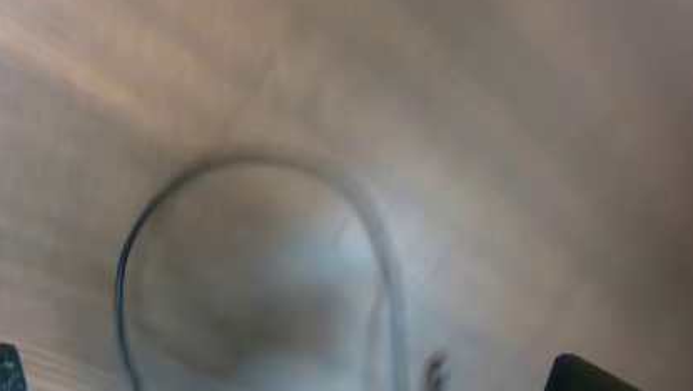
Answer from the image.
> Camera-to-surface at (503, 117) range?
The surface at (503, 117) sits about 419 mm away.
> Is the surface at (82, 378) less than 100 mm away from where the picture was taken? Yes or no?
No.
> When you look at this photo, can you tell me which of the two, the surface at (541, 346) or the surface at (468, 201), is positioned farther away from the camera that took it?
I'd go with the surface at (541, 346).
